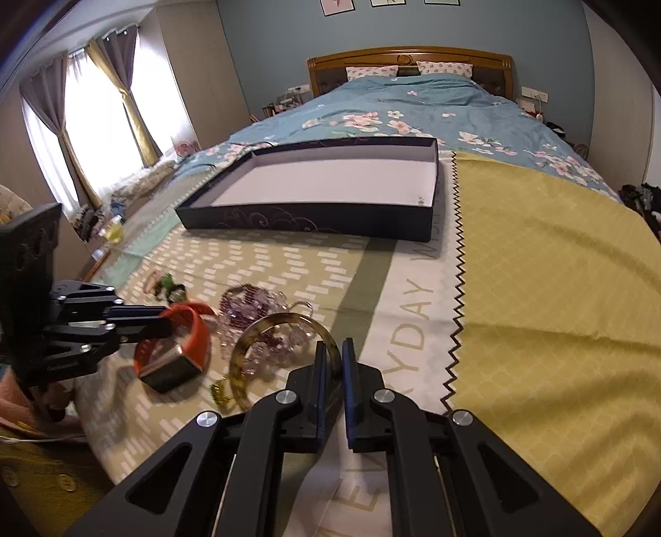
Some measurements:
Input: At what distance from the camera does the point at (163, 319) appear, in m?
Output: 0.16 m
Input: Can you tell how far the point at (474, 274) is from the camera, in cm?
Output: 16 cm
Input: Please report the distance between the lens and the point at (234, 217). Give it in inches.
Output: 10 in
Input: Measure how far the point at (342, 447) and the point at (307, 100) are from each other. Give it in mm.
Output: 2793 mm
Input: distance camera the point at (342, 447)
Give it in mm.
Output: 101 mm
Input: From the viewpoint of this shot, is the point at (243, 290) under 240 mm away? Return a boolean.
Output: true
